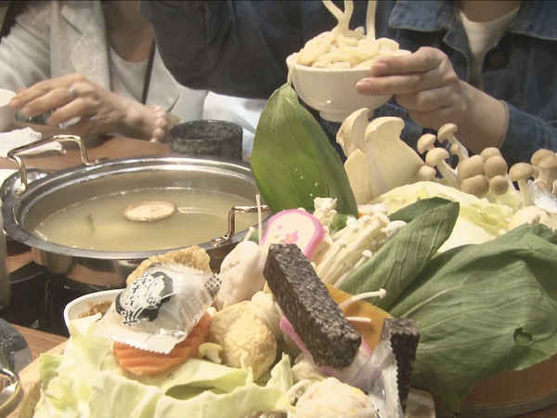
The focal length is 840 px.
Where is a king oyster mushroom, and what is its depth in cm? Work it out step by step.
Location: (378, 156)
Edges: (348, 117), (400, 185)
Size in the image = sqrt((400 - 348)**2 + (185 - 117)**2) = 86 px
Physical size ~ 6.6 cm
Distance from the camera = focal length * physical size / size in the image = 840 * 6.6 / 86 = 64.5 cm
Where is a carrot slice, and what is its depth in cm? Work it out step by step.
Location: (161, 359)
Edges: (120, 366), (208, 336)
Size in the image = sqrt((208 - 120)**2 + (366 - 336)**2) = 93 px
Physical size ~ 5.1 cm
Distance from the camera = focal length * physical size / size in the image = 840 * 5.1 / 93 = 46.1 cm
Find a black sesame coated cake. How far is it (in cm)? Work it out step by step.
Location: (310, 307)
Edges: (271, 245), (347, 366)
Size in the image = sqrt((347 - 271)**2 + (366 - 245)**2) = 143 px
Physical size ~ 7.7 cm
Distance from the camera = focal length * physical size / size in the image = 840 * 7.7 / 143 = 45.2 cm
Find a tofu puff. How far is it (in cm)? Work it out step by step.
Location: (177, 259)
Edges: (127, 277), (208, 254)
Size in the image = sqrt((208 - 127)**2 + (277 - 254)**2) = 84 px
Physical size ~ 5.3 cm
Distance from the camera = focal length * physical size / size in the image = 840 * 5.3 / 84 = 53.0 cm
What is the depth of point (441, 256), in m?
0.53
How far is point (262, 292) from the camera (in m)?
0.51
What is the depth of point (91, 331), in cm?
49.2
